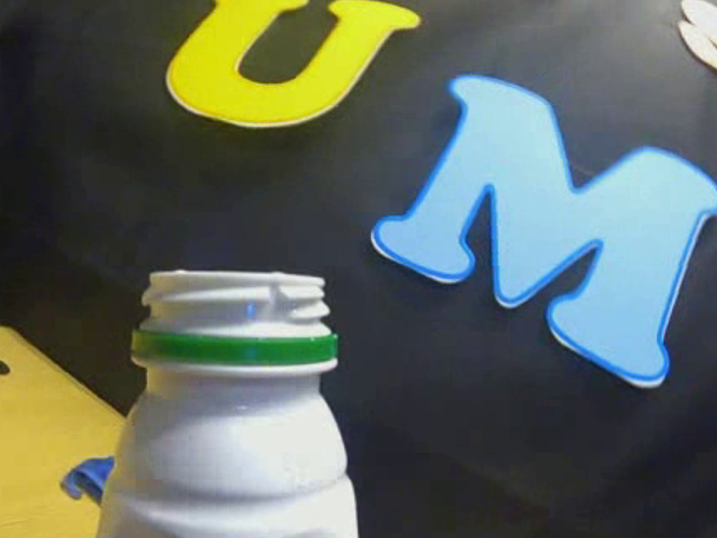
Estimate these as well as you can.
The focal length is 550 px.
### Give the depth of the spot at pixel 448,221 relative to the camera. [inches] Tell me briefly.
Roughly 22.4 inches.

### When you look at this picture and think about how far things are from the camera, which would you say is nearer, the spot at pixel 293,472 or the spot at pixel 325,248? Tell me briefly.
It looks like the spot at pixel 293,472 is nearer.

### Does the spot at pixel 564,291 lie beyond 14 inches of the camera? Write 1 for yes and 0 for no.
1

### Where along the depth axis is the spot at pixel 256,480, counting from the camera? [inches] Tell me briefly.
Depth: 3.1 inches.

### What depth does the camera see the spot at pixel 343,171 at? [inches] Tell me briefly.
I'd say 24.0 inches.

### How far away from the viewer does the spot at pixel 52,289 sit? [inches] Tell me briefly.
Maybe 26.8 inches.

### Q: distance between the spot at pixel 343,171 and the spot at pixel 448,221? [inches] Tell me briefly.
Around 5.4 inches.

